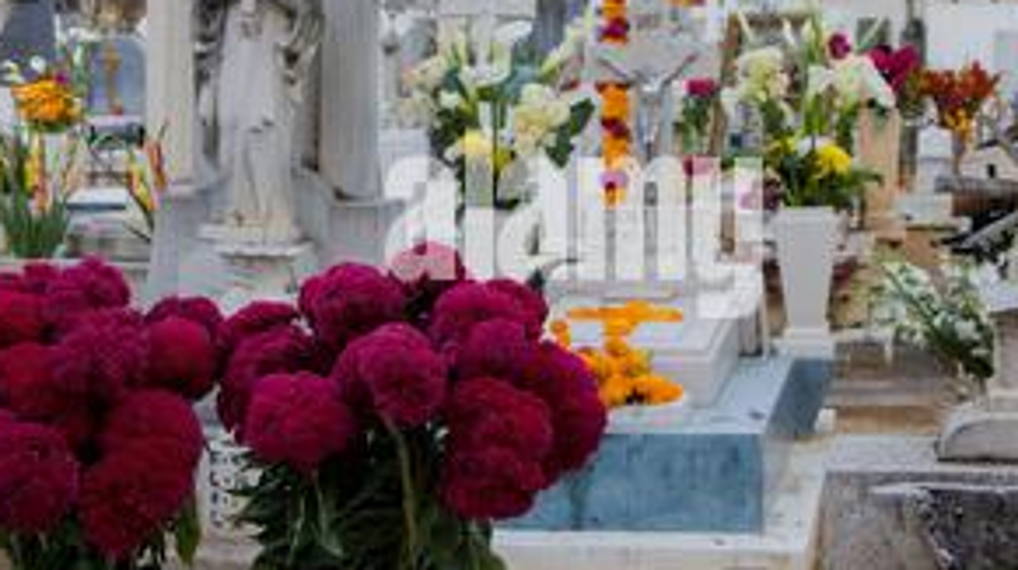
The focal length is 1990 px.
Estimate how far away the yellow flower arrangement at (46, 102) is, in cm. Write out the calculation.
Edge pixels: (13, 103), (82, 103)
True size: about 36.1 cm
Size in the image = 82 - 13 = 69 px
Depth = focal length * true size / size in the image = 1990 * 36.1 / 69 = 1041.1 cm
